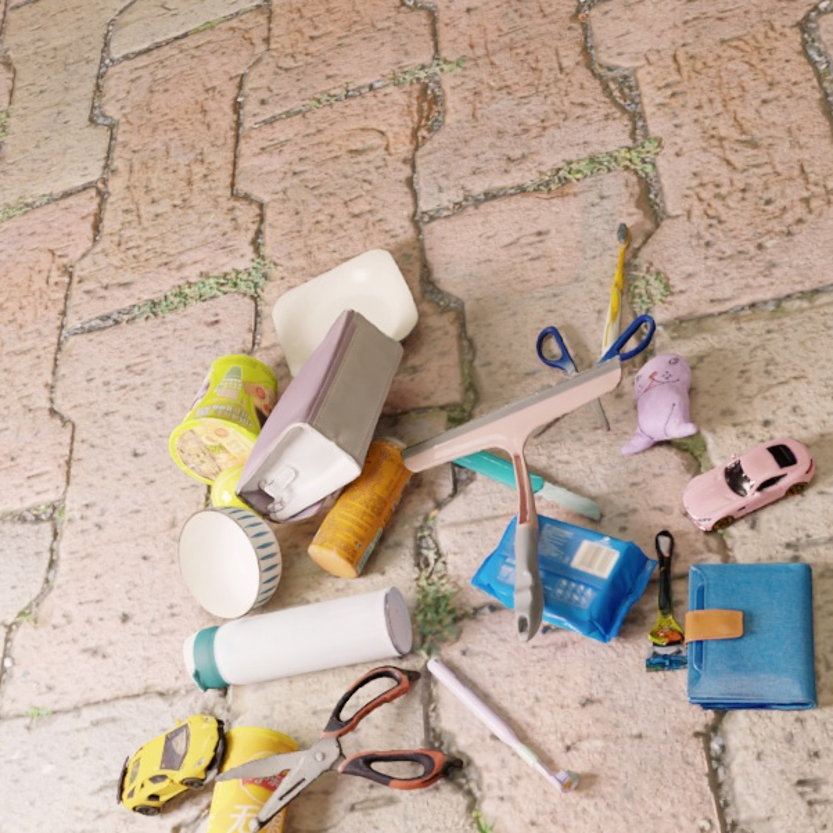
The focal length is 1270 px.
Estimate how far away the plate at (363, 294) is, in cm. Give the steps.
Opposite edges: (276, 335), (409, 287)
True size across the view ≈ 16.3 cm
Size in pixels = √((409 − 276)² + (335 − 287)²) = 141 px
Distance from the camera = focal length × true size / size in pixels = 1270 × 16.3 / 141 = 146.8 cm
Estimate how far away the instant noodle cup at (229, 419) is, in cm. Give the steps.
Opposite edges: (260, 360), (190, 476)
True size across the view ≈ 15.1 cm
Size in pixels = √((260 − 190)² + (476 − 360)²) = 135 px
Distance from the camera = focal length × true size / size in pixels = 1270 × 15.1 / 135 = 142.1 cm
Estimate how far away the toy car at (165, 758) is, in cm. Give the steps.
Opposite edges: (117, 799), (225, 736)
True size across the view ≈ 11.7 cm
Size in pixels = √((225 − 117)² + (799 − 736)²) = 125 px
Distance from the camera = focal length × true size / size in pixels = 1270 × 11.7 / 125 = 118.9 cm
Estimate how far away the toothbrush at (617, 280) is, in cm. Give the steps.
Opposite edges: (625, 223), (608, 349)
True size across the view ≈ 13.6 cm
Size in pixels = √((625 − 608)² + (349 − 223)²) = 127 px
Distance from the camera = focal length × true size / size in pixels = 1270 × 13.6 / 127 = 136.0 cm
